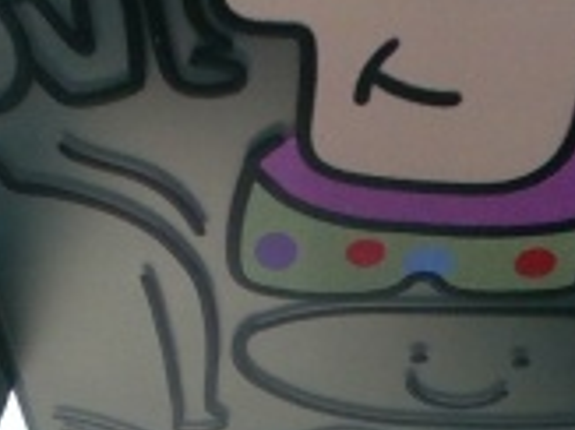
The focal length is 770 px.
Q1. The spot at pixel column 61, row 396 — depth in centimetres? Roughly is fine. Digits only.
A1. 8

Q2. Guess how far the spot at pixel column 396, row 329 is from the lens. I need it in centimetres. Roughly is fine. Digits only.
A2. 7

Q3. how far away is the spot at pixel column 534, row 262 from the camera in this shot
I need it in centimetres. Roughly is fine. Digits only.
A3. 7

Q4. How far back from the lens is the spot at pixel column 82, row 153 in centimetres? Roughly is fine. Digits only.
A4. 6

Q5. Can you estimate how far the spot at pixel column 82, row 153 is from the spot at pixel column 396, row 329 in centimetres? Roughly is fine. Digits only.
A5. 3

